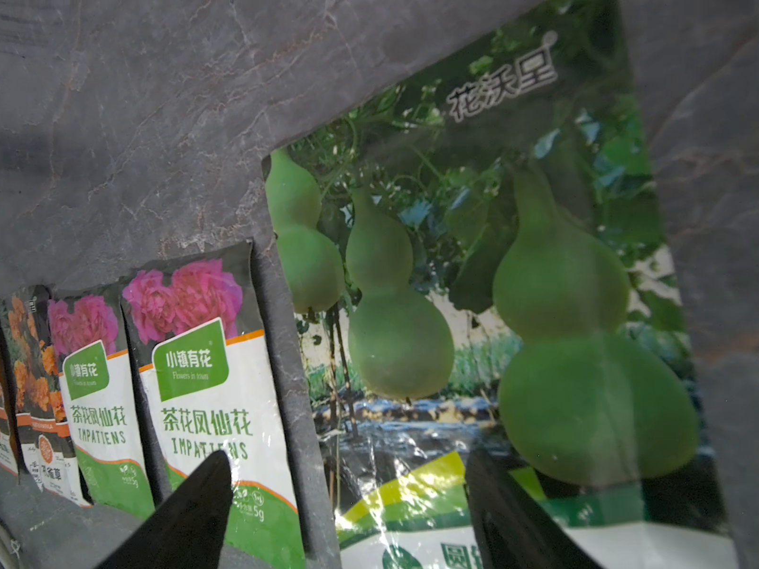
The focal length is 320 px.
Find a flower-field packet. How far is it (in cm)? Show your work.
Pixel: (86, 315)
Endpoints: (81, 292), (116, 507)
Size in pixels = √((116 - 81)² + (507 - 292)²) = 218 px
Physical size ≈ 14.8 cm
Depth = focal length × physical size / size in pixels = 320 × 14.8 / 218 = 21.7 cm
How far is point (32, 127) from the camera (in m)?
0.236
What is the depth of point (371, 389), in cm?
12.1
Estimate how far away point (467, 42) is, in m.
0.096
